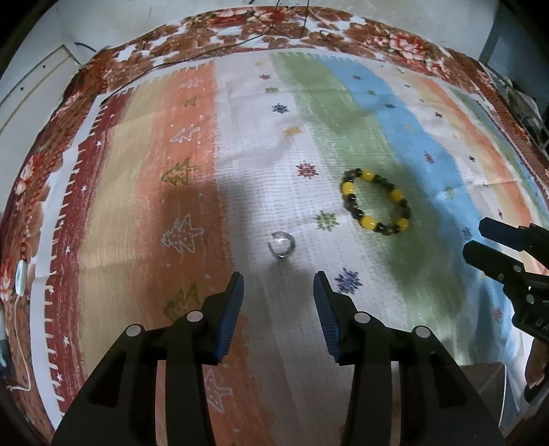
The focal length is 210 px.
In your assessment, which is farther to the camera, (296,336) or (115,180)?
(115,180)

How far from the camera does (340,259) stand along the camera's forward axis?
0.17 metres

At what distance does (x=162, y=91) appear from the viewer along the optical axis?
0.28 meters

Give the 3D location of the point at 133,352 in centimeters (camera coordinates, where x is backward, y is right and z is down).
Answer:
(-5.2, -5.2, 4.6)

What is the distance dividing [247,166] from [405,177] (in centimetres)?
18.6

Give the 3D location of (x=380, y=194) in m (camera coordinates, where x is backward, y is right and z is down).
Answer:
(-0.206, 0.110, -0.034)

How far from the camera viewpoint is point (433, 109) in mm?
310

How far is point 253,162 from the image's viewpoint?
8.31 inches

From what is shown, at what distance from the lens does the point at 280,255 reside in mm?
171

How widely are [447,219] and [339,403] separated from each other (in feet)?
0.75

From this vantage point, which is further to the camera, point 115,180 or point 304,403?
point 115,180

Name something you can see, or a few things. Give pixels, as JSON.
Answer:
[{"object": "small clear ring", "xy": [281, 245]}]

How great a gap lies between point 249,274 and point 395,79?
20.86 inches

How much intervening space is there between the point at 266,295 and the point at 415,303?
136 mm

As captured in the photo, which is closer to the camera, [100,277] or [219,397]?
[219,397]

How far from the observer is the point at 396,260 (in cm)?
17.3

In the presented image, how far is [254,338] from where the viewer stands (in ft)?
0.46

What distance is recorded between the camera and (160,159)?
0.696ft
